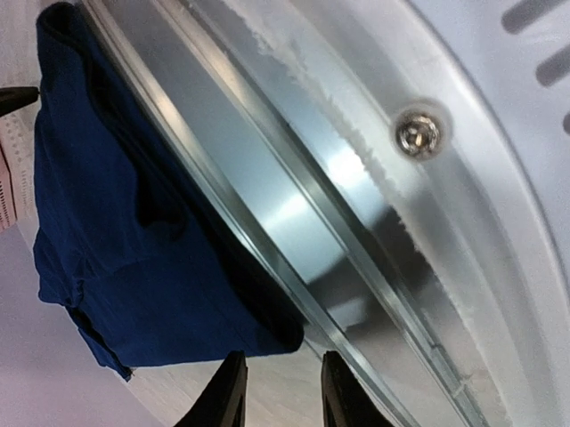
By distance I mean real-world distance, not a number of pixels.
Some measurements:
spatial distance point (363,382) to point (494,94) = 11 centimetres.
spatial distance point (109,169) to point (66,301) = 33 centimetres.
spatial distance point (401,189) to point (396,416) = 10 centimetres.
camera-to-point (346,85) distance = 6 centimetres.
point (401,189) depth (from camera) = 6 centimetres.
